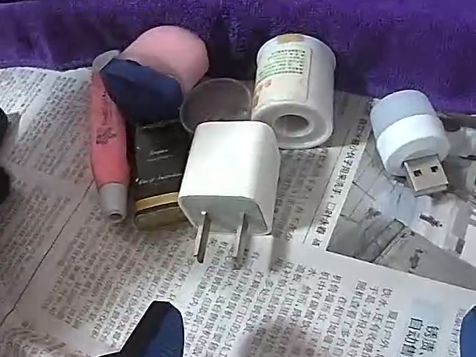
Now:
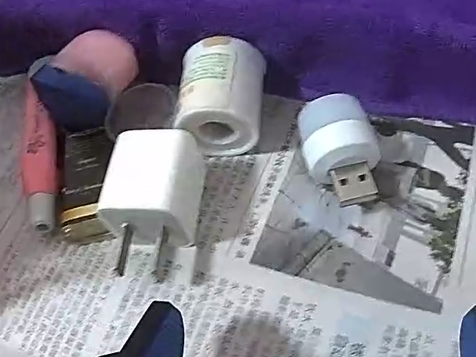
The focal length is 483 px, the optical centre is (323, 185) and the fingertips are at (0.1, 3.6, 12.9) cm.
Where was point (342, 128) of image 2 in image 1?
[414, 122]
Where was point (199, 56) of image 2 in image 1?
[275, 51]
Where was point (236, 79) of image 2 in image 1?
[312, 74]
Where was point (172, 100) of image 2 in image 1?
[247, 94]
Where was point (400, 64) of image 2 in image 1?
[461, 63]
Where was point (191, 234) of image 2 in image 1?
[270, 223]
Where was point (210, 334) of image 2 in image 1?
[289, 319]
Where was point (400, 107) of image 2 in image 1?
[462, 104]
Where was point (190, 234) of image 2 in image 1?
[269, 222]
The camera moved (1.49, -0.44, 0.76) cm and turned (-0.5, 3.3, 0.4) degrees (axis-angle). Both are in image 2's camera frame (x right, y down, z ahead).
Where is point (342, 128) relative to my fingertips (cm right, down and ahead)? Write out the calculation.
Same point in image 1: (414, 122)
Lens distortion: small
With the camera's turn undone = (414, 122) rotated by (0.5, -3.3, -0.4) degrees = (385, 118)
Shift in x = 385 - 342 = 43 px
Pixels from centre = 385 - 323 = 62 px
Depth = (focal length * move right - pixels from centre * move ahead) / shift = (483 * 1.49 - 62 * 0.76) / 43 = (719.67 - 47.12) / 43 = 672.55 / 43 = 15.6 cm
Right of the camera = (x - centre x) * depth / focal length = (342 - 323) * 15.6 / 483 = 0.6 cm
Down from the camera = (y - centre y) * depth / focal length = (128 - 185) * 15.6 / 483 = -1.8 cm
Offset = (right, down, depth) - fingertips = (0.6, -1.8, 15.6) - (0.1, 3.6, 12.9) = (0.5, -5.4, 2.7) cm
Would the fingertips close on that exact spot? no
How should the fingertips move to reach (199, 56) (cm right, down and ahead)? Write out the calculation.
Same point in image 1: (275, 51)
Lens distortion: too large to triangulate
Depth ≈ 15.5 cm
Right of the camera ≈ -4.2 cm
Down from the camera ≈ -4.4 cm
Offset = (right, down, depth) - fingertips = (-4.2, -4.4, 15.5) - (0.1, 3.6, 12.9) = (-4.3, -8.0, 2.6) cm
Would the fingertips close on that exact spot? no
